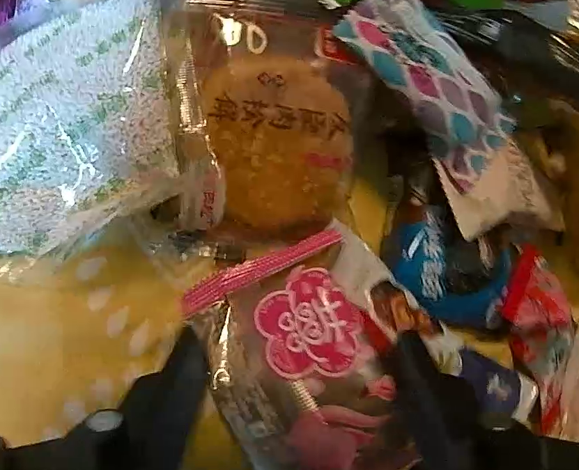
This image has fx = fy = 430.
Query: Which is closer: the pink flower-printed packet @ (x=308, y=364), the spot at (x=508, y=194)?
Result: The pink flower-printed packet @ (x=308, y=364).
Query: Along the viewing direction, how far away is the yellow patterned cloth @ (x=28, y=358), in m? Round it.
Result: 0.10 metres.
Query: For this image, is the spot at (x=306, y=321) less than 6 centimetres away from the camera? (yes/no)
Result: No.
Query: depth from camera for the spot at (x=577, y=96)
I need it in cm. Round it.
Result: 12 centimetres.
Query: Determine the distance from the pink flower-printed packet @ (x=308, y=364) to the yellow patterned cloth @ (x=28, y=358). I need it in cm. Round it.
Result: 8 centimetres.
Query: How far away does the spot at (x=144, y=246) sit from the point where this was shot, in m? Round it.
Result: 0.12 metres.
